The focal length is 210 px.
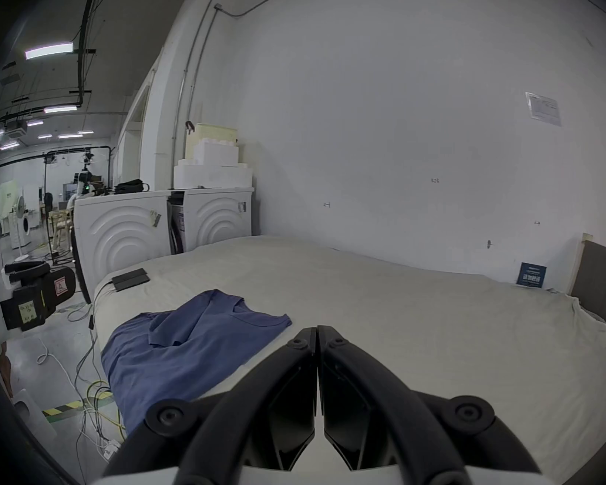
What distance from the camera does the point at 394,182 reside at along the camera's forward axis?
1041 millimetres

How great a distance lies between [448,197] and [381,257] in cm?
51.0

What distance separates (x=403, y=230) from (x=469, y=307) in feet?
1.93

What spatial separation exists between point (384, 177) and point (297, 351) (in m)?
1.16

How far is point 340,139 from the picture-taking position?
1.18m

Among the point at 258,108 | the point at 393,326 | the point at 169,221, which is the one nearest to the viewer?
the point at 393,326

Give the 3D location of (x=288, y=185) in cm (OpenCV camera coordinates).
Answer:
(-10.9, -40.8, 148.4)

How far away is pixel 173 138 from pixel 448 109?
222.5 cm

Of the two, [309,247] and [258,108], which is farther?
[258,108]

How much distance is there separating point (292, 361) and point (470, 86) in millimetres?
1359

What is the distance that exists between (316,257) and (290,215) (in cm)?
55.9

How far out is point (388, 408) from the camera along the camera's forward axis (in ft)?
0.15

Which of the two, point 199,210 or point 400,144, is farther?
point 199,210

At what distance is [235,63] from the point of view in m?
1.65

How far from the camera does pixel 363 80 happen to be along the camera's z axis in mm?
998

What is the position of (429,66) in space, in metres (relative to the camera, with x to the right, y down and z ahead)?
(0.680, -0.990, 0.746)

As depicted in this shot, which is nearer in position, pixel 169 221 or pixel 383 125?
pixel 383 125

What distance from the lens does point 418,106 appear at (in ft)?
2.83

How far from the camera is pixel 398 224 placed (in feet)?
3.51

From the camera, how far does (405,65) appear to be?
823 mm

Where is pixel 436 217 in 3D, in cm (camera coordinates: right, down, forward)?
(68.8, -12.9, 93.8)

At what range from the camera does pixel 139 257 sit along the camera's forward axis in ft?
3.04

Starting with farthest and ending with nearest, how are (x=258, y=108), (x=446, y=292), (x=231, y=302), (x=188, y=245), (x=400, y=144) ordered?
(x=258, y=108) > (x=188, y=245) > (x=400, y=144) > (x=446, y=292) > (x=231, y=302)
